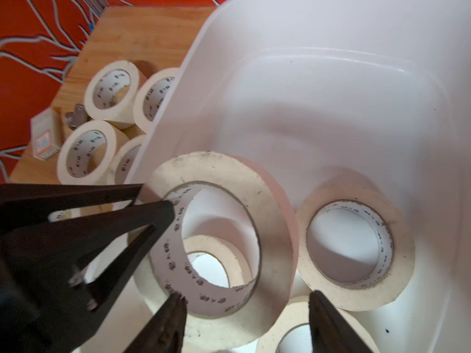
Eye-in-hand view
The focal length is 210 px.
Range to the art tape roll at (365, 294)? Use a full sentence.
The art tape roll at (365, 294) is at a depth of 7.7 inches.
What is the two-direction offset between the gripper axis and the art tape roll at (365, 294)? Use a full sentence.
Aligning the claw with the art tape roll at (365, 294) in gripper coordinates takes 4.4 inches to the right and 3.4 inches down.
